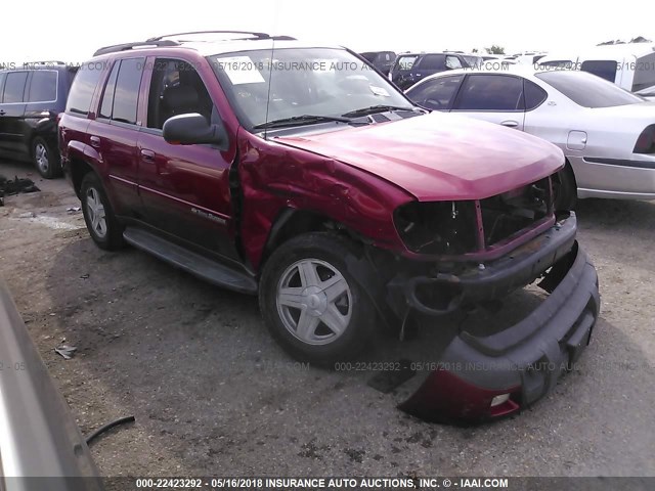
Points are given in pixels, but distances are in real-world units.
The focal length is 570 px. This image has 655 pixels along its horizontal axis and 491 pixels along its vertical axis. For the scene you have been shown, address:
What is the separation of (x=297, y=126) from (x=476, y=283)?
151cm

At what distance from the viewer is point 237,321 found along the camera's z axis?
389 centimetres

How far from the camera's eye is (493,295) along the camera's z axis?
271 centimetres

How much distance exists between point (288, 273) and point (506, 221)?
4.27ft

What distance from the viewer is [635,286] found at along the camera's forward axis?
4180 millimetres

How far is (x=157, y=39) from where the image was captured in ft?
15.8

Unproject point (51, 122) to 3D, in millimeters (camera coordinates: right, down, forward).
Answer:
(-4165, -1862, 8570)

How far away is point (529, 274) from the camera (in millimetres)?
2891

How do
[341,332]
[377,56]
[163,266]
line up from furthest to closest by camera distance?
[377,56], [163,266], [341,332]

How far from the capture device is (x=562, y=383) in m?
3.05

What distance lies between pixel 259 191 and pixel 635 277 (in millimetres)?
2999

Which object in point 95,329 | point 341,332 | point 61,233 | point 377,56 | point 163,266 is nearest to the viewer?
point 341,332

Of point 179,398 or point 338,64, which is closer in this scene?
point 179,398

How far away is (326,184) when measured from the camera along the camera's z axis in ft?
9.45

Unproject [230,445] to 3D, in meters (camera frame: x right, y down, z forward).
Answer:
(-0.46, 0.95, 2.71)

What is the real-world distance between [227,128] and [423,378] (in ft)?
6.12

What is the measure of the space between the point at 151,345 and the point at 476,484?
7.17 feet

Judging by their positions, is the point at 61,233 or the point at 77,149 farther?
the point at 61,233

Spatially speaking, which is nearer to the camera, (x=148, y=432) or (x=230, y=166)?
(x=148, y=432)

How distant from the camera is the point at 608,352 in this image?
3326mm

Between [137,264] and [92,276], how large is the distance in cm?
39

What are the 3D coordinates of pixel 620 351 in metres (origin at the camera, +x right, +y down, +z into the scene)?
(1.72, 0.62, 3.33)

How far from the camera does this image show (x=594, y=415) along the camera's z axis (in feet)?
9.16
